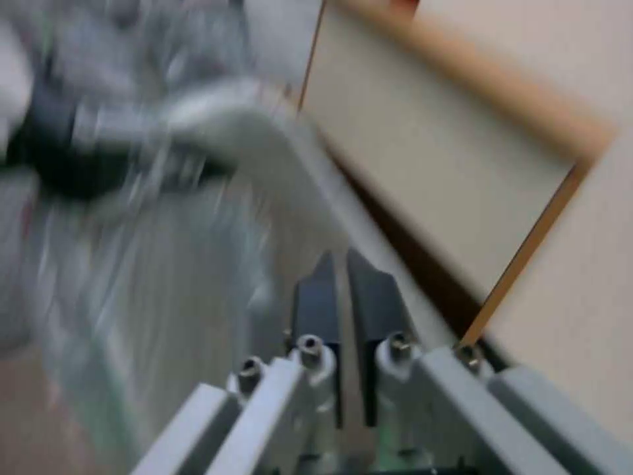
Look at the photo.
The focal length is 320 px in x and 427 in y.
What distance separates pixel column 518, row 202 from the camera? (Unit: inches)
I'd estimate 14.3 in.
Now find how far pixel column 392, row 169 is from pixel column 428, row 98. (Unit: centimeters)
About 9.1 cm.
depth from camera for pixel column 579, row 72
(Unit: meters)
I'd say 0.553 m.
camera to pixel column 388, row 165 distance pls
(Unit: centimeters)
Somewhere near 47.6 cm.
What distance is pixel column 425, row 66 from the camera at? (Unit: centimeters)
40.5 cm or so.
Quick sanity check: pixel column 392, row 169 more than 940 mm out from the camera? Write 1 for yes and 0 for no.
0
